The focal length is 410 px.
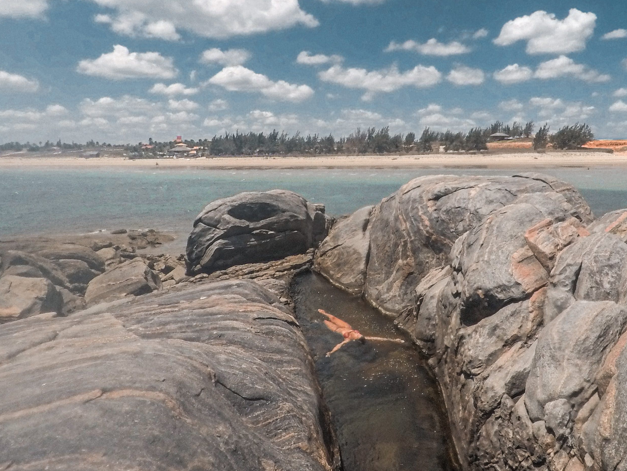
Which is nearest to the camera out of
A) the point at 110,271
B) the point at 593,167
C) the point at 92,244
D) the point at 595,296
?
the point at 595,296

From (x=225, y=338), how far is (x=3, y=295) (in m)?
8.21

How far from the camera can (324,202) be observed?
32.2m

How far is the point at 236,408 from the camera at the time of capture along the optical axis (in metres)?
4.48

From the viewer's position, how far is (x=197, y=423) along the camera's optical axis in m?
3.89

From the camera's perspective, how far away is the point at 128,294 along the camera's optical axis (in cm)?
1188

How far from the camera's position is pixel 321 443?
5031 mm

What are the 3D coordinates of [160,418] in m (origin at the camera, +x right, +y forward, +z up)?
(-1.37, 3.70, -1.64)

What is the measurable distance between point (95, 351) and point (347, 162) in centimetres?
6458

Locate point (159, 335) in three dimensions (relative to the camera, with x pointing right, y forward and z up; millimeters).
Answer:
(-1992, 5337, -1289)

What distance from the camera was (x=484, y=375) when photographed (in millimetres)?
5924

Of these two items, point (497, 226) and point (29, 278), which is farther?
point (29, 278)

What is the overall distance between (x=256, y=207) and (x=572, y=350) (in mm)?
11878

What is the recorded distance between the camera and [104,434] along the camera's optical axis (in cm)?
340

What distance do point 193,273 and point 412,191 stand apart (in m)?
8.10

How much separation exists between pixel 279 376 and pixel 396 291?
6.45 metres

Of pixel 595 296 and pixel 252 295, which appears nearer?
pixel 595 296

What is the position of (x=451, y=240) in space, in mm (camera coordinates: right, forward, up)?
(3361, 10088, -124)

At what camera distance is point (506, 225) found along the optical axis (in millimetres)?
7190

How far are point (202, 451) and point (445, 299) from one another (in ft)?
18.4

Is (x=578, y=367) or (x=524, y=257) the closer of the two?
(x=578, y=367)

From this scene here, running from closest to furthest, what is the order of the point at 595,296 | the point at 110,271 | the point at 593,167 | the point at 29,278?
1. the point at 595,296
2. the point at 29,278
3. the point at 110,271
4. the point at 593,167

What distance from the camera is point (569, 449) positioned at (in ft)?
14.3
